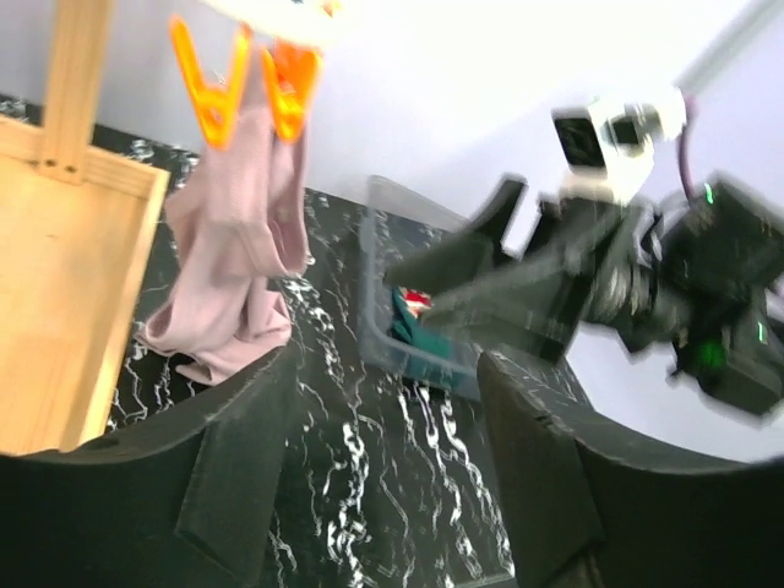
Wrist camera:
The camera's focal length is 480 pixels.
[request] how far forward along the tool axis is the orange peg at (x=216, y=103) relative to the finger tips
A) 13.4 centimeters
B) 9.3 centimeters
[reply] A)
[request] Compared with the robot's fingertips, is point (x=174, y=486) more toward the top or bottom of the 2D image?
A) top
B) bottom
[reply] B)
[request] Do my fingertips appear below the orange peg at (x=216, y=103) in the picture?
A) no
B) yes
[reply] B)
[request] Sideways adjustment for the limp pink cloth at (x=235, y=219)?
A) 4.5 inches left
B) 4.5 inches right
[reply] A)
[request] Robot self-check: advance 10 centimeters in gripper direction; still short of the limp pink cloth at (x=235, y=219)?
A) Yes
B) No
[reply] A)
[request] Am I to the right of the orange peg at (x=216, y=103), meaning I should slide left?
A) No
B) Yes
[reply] B)
